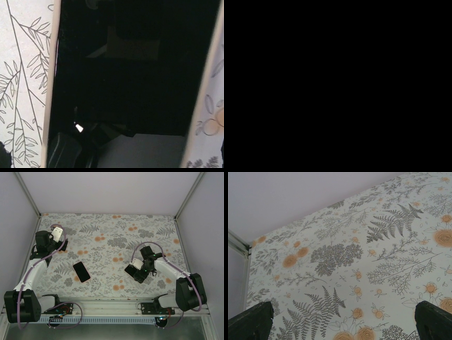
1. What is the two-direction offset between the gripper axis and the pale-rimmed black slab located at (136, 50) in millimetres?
right 9 millimeters and up 33 millimeters
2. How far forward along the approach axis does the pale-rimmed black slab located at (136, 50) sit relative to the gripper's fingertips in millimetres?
37 millimeters
